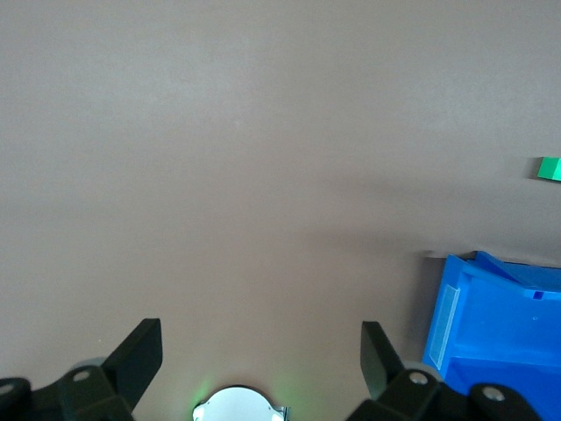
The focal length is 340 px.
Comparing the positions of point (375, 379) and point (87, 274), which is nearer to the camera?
point (375, 379)

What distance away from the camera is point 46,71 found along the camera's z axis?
1.772 feet

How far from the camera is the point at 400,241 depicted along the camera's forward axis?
58.8 centimetres

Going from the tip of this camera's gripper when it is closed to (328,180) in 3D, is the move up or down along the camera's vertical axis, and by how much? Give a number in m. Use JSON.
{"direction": "up", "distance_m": 0.119}

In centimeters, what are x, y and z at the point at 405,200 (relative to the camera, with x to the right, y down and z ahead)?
(20.6, -2.3, 57.2)

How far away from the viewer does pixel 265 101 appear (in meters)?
0.543

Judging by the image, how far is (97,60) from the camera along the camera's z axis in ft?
1.752

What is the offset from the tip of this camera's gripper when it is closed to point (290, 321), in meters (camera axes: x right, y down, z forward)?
(0.024, 0.136, 0.464)

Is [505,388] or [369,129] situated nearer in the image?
[505,388]

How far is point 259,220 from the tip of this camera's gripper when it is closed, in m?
0.426

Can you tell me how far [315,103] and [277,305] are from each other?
1.177ft

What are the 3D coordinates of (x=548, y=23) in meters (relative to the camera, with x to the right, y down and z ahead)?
(0.400, -0.288, 0.511)

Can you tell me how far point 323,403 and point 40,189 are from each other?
0.658 meters

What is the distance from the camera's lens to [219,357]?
650 mm

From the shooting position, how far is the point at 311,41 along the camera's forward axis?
1.711ft

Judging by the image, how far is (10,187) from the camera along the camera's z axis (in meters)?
0.585

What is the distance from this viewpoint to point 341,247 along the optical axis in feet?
1.945

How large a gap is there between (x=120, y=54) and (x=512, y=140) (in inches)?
25.32

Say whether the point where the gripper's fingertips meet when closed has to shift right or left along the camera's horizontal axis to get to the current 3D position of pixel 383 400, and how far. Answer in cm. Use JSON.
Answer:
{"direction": "right", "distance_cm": 3.8}

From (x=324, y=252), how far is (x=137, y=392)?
484 millimetres

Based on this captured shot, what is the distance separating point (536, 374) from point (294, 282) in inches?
18.50

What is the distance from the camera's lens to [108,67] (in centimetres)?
53.6

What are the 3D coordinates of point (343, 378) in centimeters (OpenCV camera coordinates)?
(11.6, 31.7, 65.4)

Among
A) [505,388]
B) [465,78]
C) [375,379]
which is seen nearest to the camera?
[505,388]

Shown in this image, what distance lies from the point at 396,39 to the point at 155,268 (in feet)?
1.820

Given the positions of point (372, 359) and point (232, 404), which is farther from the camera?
point (232, 404)

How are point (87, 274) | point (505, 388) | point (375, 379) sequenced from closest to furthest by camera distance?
1. point (505, 388)
2. point (375, 379)
3. point (87, 274)
